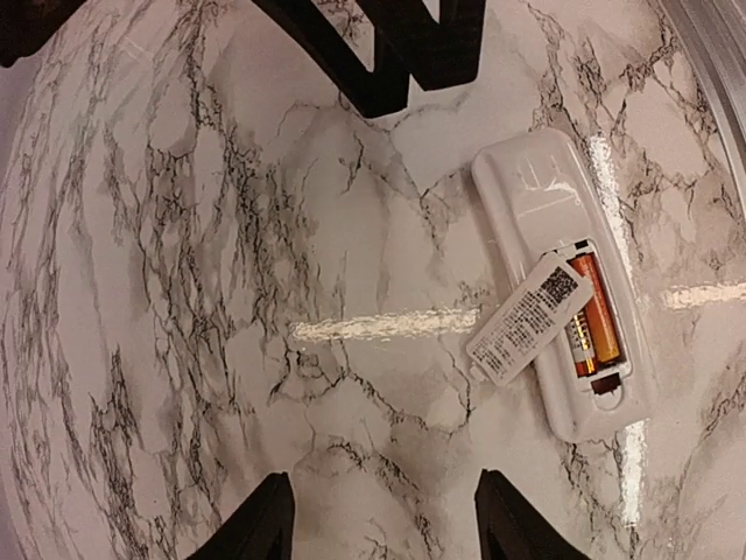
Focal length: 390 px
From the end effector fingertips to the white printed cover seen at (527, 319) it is 3.4 inches.
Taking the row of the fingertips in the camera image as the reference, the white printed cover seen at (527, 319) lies above it.
